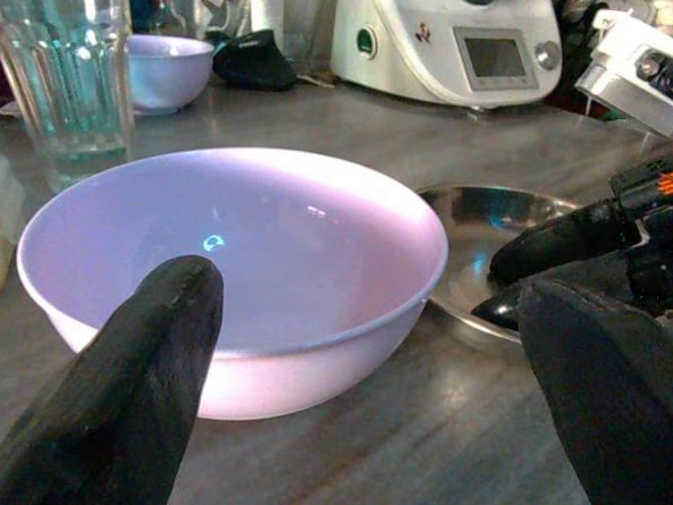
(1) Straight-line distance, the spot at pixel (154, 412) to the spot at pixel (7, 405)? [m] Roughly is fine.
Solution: 0.13 m
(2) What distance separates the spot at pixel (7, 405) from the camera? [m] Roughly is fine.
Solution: 0.16 m
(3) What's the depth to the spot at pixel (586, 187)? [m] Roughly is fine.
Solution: 0.38 m
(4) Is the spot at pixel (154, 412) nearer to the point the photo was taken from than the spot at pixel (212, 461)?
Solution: yes
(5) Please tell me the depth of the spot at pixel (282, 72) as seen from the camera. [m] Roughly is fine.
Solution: 0.59 m
